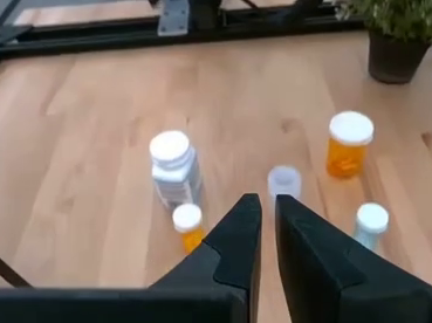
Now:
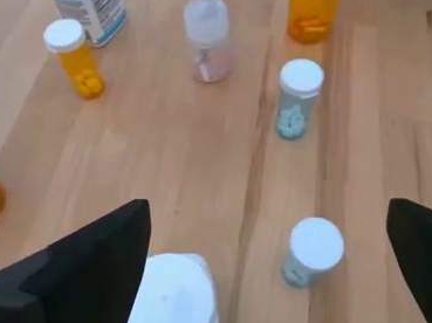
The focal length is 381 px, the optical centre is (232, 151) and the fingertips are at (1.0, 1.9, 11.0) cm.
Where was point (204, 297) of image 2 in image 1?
out of view
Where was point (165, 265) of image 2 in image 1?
out of view
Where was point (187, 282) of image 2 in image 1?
out of view
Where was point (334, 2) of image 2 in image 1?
[363, 150]
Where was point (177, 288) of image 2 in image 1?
out of view
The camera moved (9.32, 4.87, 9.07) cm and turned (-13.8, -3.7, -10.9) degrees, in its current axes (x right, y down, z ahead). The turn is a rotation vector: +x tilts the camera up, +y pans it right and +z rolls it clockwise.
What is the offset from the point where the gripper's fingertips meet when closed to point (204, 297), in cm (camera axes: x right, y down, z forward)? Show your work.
Same point in image 1: out of view, so can't triangulate
Depth by eye: about 15.2 cm
Right of the camera = (x - centre x) * depth / focal length = (204 - 232) * 15.2 / 381 = -1.1 cm
Down from the camera = (y - centre y) * depth / focal length = (297 - 151) * 15.2 / 381 = 5.8 cm
Offset = (right, down, depth) - fingertips = (-1.1, 5.8, 15.2) - (1.0, 1.9, 11.0) = (-2.1, 3.9, 4.2) cm
Is that point where the fingertips would close? no
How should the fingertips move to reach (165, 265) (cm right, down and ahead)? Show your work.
Same point in image 1: out of view, so can't triangulate
Depth by eye: about 15.8 cm
Right of the camera = (x - centre x) * depth / focal length = (165 - 232) * 15.8 / 381 = -2.8 cm
Down from the camera = (y - centre y) * depth / focal length = (265 - 151) * 15.8 / 381 = 4.7 cm
Offset = (right, down, depth) - fingertips = (-2.8, 4.7, 15.8) - (1.0, 1.9, 11.0) = (-3.8, 2.8, 4.8) cm
Is that point where the fingertips would close? no
